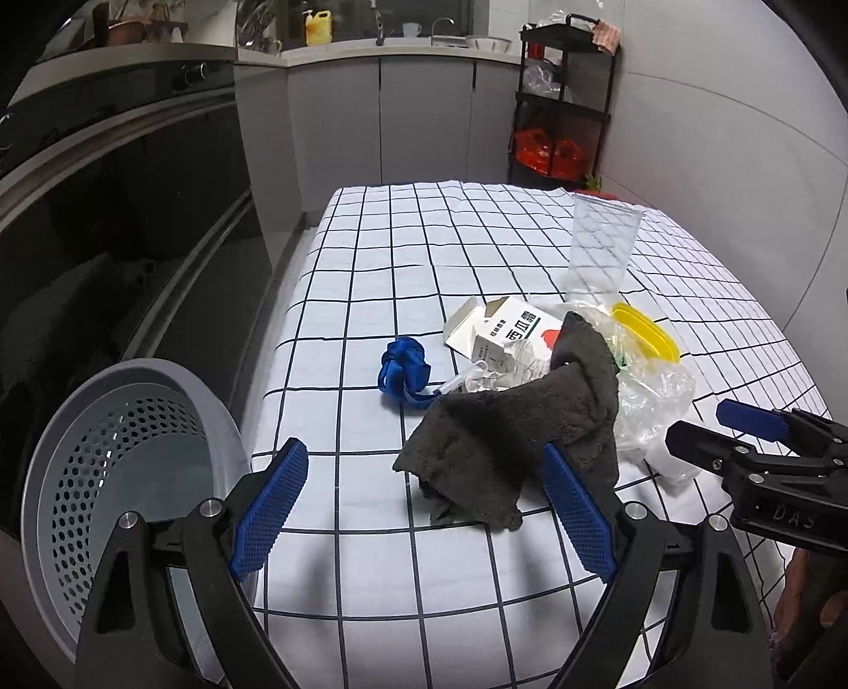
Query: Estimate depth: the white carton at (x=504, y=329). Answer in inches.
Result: 8.4 in.
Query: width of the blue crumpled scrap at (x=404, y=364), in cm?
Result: 3.4 cm.
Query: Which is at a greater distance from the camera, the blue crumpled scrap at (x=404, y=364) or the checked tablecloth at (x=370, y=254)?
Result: The checked tablecloth.
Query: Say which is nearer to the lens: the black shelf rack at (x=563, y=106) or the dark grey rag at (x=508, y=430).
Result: The dark grey rag.
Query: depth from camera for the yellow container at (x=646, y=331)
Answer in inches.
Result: 9.6 in.
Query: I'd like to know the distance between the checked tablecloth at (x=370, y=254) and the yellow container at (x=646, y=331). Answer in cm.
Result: 28.3 cm.
